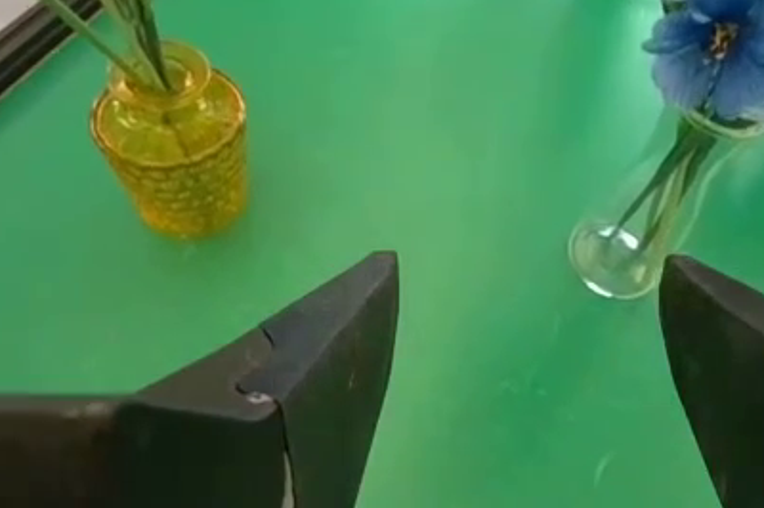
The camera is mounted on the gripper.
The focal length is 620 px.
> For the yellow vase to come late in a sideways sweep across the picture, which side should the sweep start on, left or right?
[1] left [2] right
[2]
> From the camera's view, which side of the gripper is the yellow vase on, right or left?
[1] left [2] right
[1]
